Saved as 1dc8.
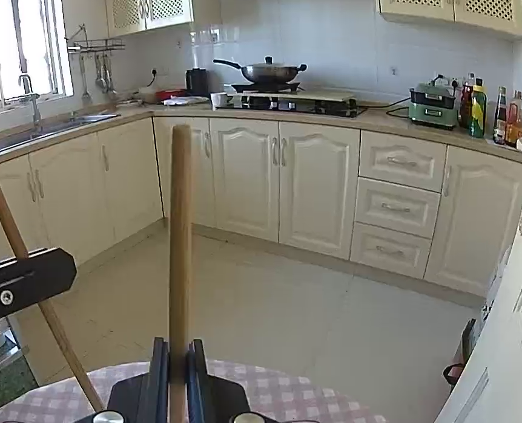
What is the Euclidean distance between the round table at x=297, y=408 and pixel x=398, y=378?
about 1.10 metres
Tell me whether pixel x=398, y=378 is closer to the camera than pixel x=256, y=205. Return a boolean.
true
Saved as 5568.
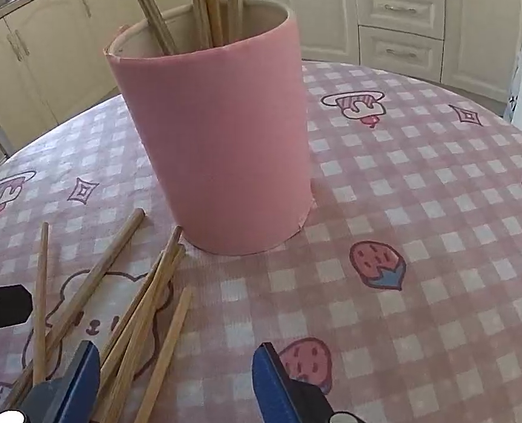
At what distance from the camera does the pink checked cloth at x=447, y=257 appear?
about 0.18 metres
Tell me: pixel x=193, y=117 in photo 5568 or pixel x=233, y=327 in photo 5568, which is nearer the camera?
pixel x=193, y=117 in photo 5568
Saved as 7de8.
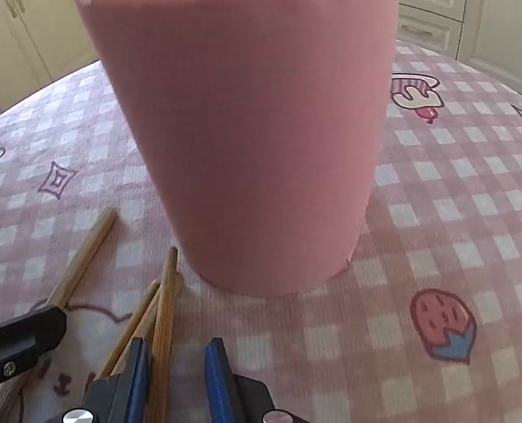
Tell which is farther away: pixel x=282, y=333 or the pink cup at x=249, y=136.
pixel x=282, y=333
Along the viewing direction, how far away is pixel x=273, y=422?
about 0.07 metres
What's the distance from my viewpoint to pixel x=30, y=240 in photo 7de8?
about 0.16 metres
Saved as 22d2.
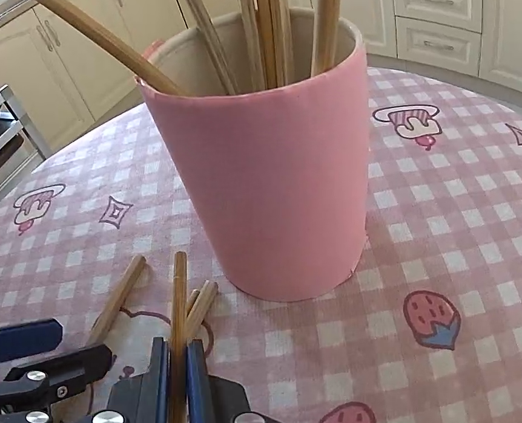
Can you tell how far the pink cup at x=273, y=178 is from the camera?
about 0.12 metres
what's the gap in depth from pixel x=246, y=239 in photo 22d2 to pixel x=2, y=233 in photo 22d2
about 0.10 metres
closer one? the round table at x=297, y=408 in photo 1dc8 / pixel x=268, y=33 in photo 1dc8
the round table at x=297, y=408 in photo 1dc8
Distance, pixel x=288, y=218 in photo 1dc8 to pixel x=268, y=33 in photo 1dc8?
about 1.18 metres
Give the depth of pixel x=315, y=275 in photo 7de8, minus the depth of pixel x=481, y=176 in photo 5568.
-0.09 metres
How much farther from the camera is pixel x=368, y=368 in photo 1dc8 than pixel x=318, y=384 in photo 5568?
1.16 metres
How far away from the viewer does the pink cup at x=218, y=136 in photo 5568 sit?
about 0.14 metres
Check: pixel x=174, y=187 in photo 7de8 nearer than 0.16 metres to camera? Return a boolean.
true
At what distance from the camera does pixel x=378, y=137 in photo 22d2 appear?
about 0.25 metres
